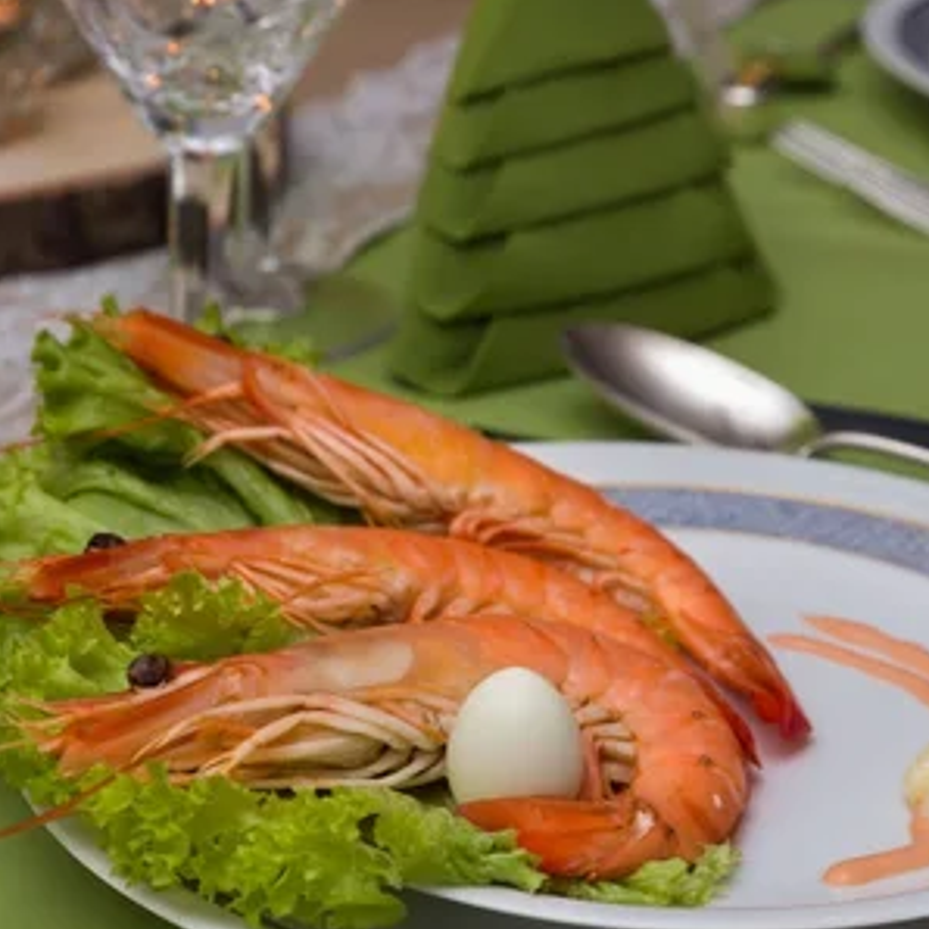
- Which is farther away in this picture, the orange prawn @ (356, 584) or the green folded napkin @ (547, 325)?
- The green folded napkin.
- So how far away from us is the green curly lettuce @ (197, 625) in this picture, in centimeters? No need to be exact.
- 83 centimeters.
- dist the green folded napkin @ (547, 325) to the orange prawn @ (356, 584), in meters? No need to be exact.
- 0.23 meters.
